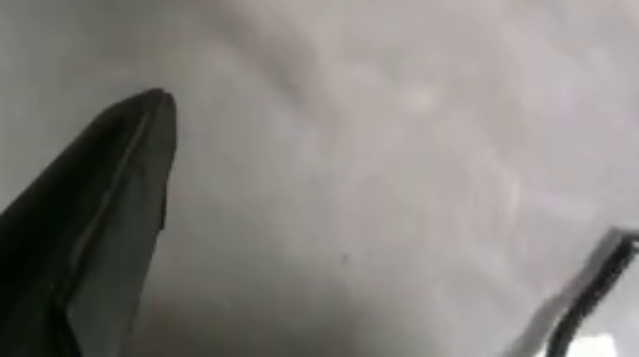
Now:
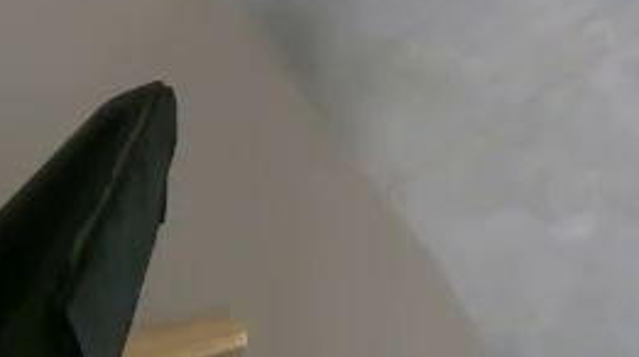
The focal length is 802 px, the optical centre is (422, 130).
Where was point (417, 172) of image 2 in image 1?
[293, 9]
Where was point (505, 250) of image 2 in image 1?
[351, 99]
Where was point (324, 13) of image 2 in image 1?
out of view
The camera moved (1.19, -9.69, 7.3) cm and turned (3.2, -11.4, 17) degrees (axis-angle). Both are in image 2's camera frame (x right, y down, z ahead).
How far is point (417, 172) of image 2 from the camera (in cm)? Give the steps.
Same point in image 1: (293, 9)
Lens distortion: small
Corrected for the turn = (293, 9) rotated by (-3.2, 11.4, -17) degrees = (429, 74)
Disparity in y = 74 − 172 = -98 px
Pixels from centre = 74 − 130 = -56 px
Depth = (focal length × move down − pixels from centre × move ahead) / disparity = (802 × (-9.69) − (-56) × 7.3) / (-98) = (-7771.38 − (-408.8)) / (-98) = -7362.58 / (-98) = 75.1 cm
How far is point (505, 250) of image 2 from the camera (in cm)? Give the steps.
Same point in image 1: (351, 99)
Lens distortion: small
Corrected for the turn = (351, 99) rotated by (-3.2, 11.4, -17) degrees = (509, 142)
Disparity in y = 142 − 250 = -108 px
Pixels from centre = 142 − 130 = 12 px
Depth = (focal length × move down − pixels from centre × move ahead) / disparity = (802 × (-9.69) − 12 × 7.3) / (-108) = (-7771.38 − 87.6) / (-108) = -7858.98 / (-108) = 72.8 cm
